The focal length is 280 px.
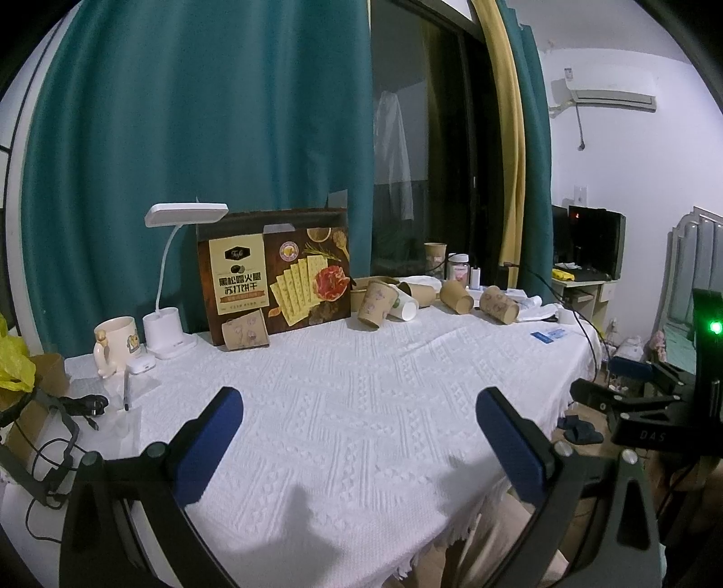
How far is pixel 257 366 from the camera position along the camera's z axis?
45.5 centimetres

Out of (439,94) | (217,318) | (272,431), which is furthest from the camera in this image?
(439,94)

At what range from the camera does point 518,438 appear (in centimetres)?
7.2

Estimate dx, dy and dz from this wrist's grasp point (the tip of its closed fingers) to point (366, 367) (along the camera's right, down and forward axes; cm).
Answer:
(1.4, 6.2, 32.5)

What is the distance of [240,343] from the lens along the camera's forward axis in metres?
0.497

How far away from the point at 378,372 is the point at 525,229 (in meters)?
1.106

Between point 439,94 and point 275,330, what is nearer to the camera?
point 275,330

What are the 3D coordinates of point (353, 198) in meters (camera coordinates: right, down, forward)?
(-0.011, -0.290, 0.689)

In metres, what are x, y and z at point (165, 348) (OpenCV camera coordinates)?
(-0.391, 0.081, 0.464)

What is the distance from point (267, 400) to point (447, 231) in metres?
1.316

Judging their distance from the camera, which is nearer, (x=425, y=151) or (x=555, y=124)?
(x=425, y=151)

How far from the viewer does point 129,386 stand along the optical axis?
345 millimetres

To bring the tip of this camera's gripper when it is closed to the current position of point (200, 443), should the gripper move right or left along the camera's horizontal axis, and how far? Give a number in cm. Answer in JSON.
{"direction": "left", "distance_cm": 5.1}

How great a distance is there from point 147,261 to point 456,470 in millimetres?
682

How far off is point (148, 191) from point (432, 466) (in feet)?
2.311

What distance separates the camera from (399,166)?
1.509 metres

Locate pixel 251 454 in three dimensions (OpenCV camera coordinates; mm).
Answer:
(-119, 163, 265)

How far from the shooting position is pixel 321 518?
195mm

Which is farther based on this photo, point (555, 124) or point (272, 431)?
point (555, 124)

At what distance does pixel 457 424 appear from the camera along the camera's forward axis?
0.313 metres

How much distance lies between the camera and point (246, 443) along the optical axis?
28.0 centimetres

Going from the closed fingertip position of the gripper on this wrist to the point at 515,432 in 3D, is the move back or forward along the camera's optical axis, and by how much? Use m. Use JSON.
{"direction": "back", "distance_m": 0.055}

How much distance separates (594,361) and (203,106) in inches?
43.00

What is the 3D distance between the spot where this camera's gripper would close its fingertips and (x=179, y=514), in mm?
99

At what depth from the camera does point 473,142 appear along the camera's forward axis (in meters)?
1.129

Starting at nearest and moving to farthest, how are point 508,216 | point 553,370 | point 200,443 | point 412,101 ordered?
point 200,443, point 553,370, point 508,216, point 412,101

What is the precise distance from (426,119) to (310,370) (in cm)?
154.2
